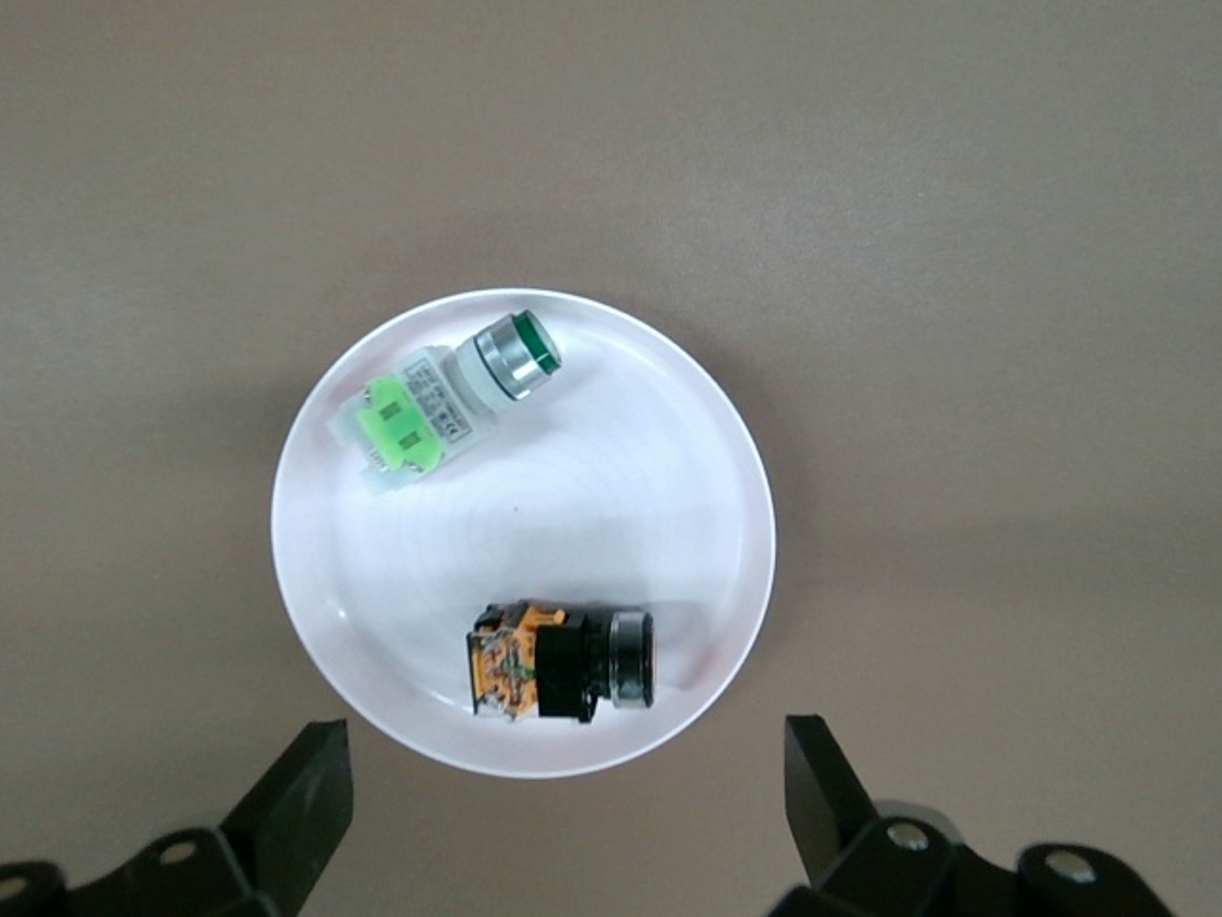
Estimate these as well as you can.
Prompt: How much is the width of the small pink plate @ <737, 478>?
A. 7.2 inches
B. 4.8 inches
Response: A

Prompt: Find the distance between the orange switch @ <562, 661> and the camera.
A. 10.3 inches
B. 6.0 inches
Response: A

